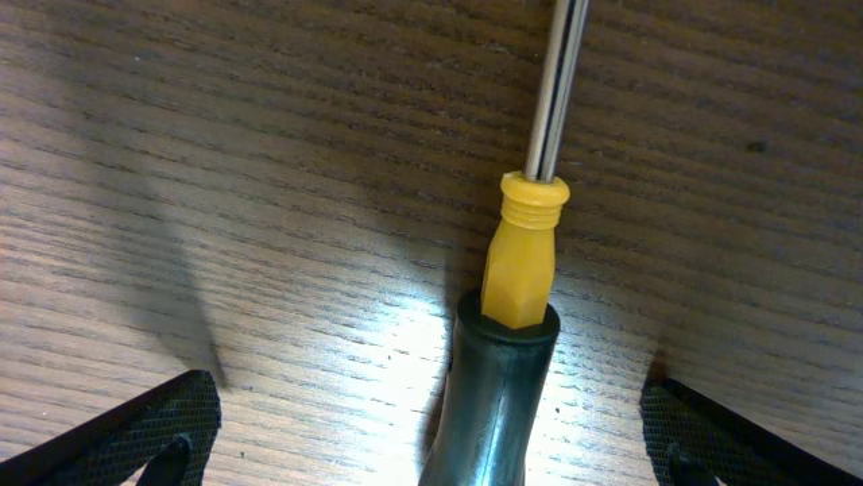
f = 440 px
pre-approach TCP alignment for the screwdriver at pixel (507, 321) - 0.5 in to the right, then 1.1 in up
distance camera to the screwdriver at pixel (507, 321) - 2.8 in
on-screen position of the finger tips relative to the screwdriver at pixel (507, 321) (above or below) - below
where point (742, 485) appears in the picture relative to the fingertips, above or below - below
